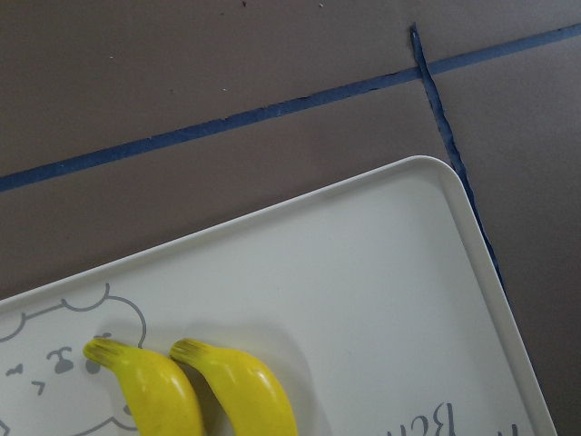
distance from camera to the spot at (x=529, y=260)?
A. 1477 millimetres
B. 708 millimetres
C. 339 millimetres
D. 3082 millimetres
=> C
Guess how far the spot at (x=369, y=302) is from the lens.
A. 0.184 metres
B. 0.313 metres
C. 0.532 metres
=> B
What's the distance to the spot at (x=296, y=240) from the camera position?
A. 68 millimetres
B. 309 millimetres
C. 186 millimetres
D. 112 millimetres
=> B
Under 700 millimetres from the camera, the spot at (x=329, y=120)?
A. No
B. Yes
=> B
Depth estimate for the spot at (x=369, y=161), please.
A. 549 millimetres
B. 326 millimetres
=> B
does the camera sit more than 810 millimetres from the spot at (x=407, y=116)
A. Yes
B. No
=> B
